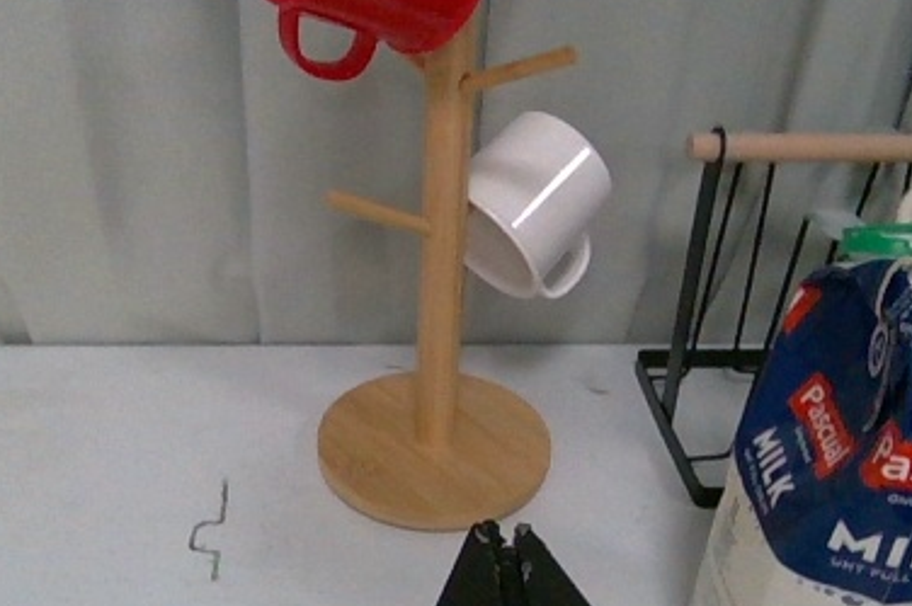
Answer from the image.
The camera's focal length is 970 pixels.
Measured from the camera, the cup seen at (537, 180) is 46.3 centimetres away.
